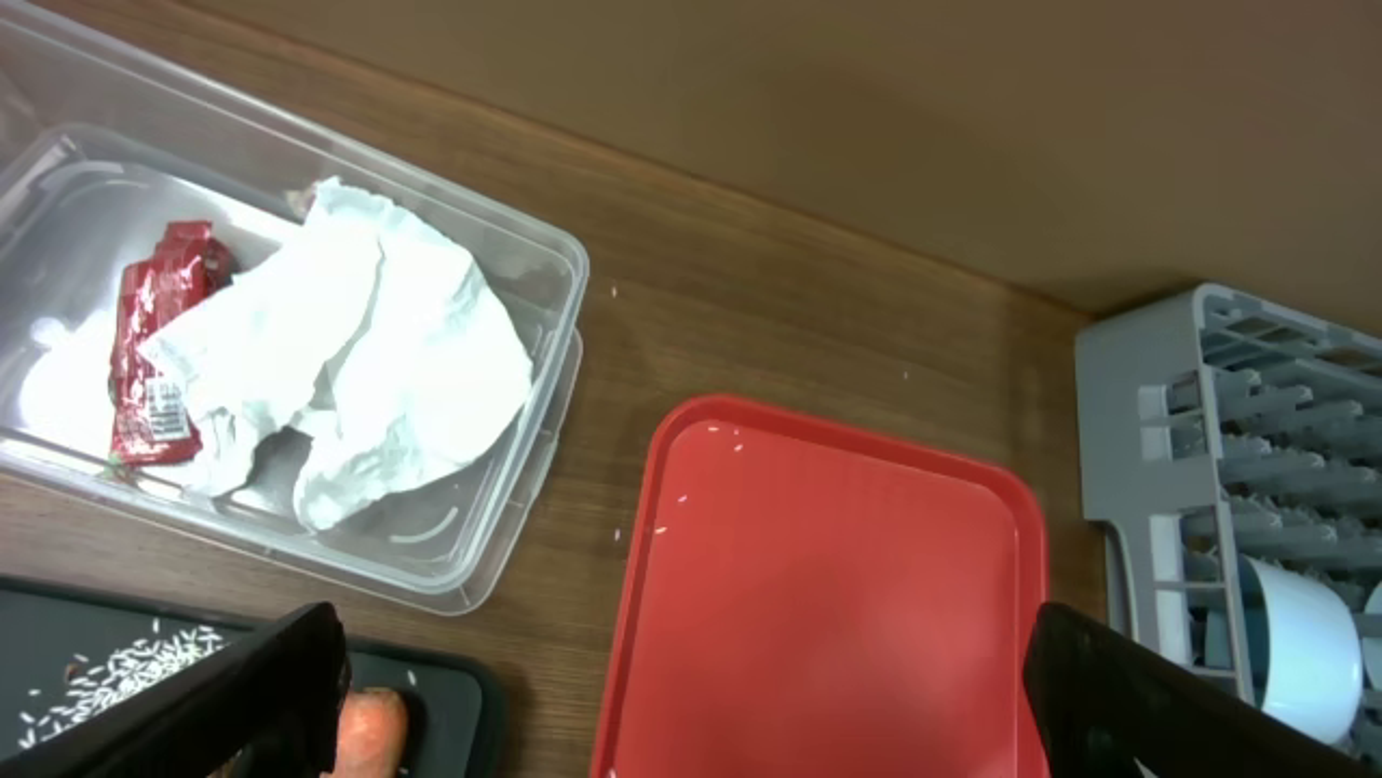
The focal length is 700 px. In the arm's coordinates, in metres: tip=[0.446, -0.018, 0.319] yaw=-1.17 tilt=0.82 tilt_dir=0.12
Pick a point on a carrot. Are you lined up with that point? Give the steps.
Carrot: at (372, 733)
Where the gripper would land, going straight down: (516, 625)
Gap right in the picture ≈ -0.065 m
Gap up in the picture ≈ -0.050 m
Picture right, in the arm's axes = (cos(yaw), sin(yaw)) = (cos(-1.17), sin(-1.17)) = (0.390, -0.921)
Picture up, in the arm's axes = (-sin(yaw), cos(yaw)) = (0.921, 0.390)
Move = gap right × picture right + gap up × picture up = -0.065 × (0.390, -0.921) + (-0.050) × (0.921, 0.390) = (-0.071, 0.040) m
New position = tip + move = (0.446, -0.018) + (-0.071, 0.040) = (0.375, 0.022) m
Length of the move = √((-0.071)² + 0.040²) = 0.081 m
Lined up (within 0.02 m)? 0.081 ≥ 0.02, so no
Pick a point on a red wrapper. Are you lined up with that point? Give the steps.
Red wrapper: at (175, 279)
Where the gripper would land, going straight down: (516, 625)
Gap right in the picture ≈ -0.192 m
Gap up in the picture ≈ 0.167 m
Picture right, in the arm's axes = (cos(yaw), sin(yaw)) = (cos(-1.17), sin(-1.17)) = (0.390, -0.921)
Picture up, in the arm's axes = (-sin(yaw), cos(yaw)) = (0.921, 0.390)
Move = gap right × picture right + gap up × picture up = -0.192 × (0.390, -0.921) + 0.167 × (0.921, 0.390) = (0.079, 0.242) m
New position = tip + move = (0.446, -0.018) + (0.079, 0.242) = (0.525, 0.224) m
Length of the move = √(0.079² + 0.242²) = 0.255 m
Lined up (within 0.02 m)? 0.255 ≥ 0.02, so no
